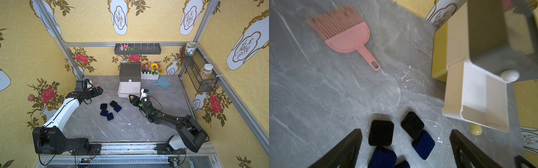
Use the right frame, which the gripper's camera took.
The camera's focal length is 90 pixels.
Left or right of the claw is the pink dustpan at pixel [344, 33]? Left.
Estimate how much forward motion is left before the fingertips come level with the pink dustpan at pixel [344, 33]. 22 cm.
